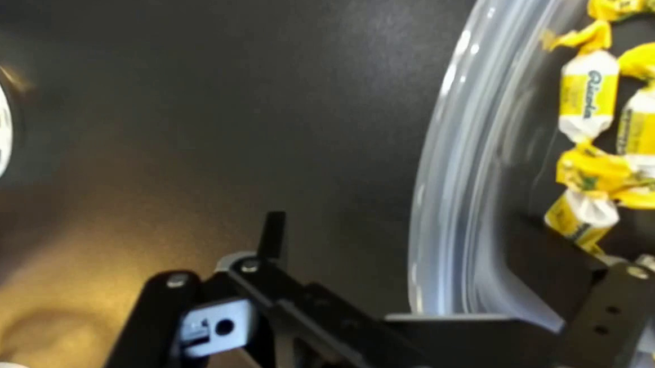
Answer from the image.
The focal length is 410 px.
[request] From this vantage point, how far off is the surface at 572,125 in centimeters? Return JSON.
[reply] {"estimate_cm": 14.2}
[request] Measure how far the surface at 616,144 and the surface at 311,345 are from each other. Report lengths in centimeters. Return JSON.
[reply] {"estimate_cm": 12.5}
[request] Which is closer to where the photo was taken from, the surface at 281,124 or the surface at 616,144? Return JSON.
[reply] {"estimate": "surface at 616,144"}
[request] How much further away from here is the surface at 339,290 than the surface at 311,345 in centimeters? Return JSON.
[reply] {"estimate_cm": 11.6}
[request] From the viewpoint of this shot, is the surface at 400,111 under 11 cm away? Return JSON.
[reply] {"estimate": false}
